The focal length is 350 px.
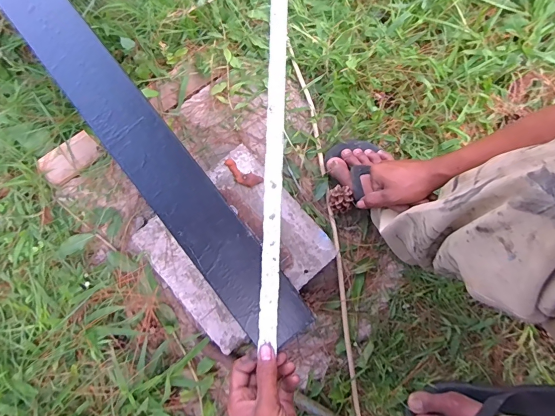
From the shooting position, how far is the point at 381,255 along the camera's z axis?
0.67 meters

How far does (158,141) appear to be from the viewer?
42.8 centimetres

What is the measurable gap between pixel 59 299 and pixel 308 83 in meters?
0.60

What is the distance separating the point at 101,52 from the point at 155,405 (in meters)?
0.53

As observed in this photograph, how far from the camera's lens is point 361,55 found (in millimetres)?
650

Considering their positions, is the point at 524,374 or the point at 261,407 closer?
the point at 261,407

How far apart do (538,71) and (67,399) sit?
3.367 ft

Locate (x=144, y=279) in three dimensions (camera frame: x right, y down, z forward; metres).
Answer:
(-0.227, 0.118, 0.599)

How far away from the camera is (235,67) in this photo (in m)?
0.66

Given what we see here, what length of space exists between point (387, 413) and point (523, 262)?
0.48 m

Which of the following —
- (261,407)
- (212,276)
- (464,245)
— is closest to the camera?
(464,245)

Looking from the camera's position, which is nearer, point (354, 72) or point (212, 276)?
point (212, 276)

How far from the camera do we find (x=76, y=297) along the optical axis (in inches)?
23.40

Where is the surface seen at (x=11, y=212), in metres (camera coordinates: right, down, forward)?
(-0.502, 0.007, 0.636)

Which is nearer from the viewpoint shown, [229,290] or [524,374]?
[229,290]

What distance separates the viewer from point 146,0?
25.02 inches

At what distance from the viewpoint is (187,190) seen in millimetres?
435

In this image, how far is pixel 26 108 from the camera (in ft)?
1.97

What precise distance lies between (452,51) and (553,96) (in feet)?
0.77

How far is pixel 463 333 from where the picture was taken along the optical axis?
0.67 m

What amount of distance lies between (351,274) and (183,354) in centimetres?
32.4

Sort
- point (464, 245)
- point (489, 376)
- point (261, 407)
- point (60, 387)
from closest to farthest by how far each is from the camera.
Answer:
point (464, 245)
point (261, 407)
point (60, 387)
point (489, 376)

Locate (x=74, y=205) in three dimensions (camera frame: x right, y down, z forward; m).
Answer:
(-0.375, -0.006, 0.628)
